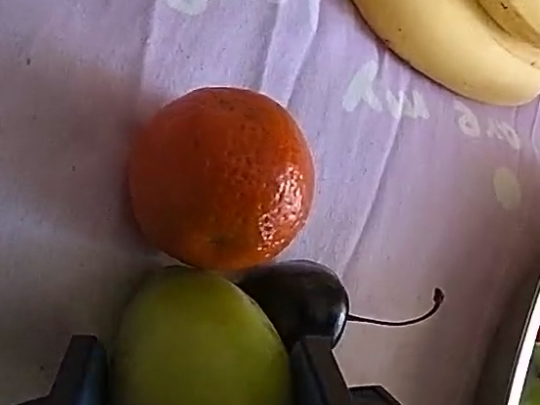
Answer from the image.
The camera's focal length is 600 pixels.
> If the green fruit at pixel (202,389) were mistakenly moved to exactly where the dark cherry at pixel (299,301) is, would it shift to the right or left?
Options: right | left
right
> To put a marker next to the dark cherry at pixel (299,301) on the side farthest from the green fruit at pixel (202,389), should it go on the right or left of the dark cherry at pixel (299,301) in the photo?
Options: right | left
right
